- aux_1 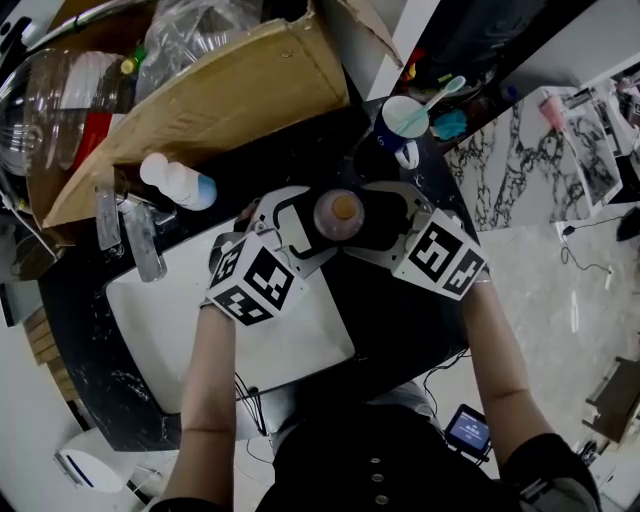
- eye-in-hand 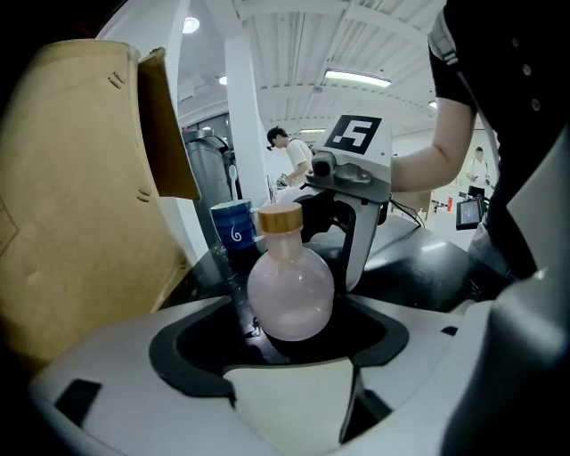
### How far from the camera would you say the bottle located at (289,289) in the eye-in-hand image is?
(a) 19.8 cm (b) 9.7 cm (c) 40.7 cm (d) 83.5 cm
(b)

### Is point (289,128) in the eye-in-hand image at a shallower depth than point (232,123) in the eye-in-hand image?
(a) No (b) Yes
(a)

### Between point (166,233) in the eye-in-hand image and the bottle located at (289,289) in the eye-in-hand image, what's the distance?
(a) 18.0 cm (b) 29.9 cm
(a)

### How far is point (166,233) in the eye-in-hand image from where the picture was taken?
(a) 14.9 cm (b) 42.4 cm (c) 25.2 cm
(a)

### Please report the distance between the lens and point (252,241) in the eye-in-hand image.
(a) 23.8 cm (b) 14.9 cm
(a)

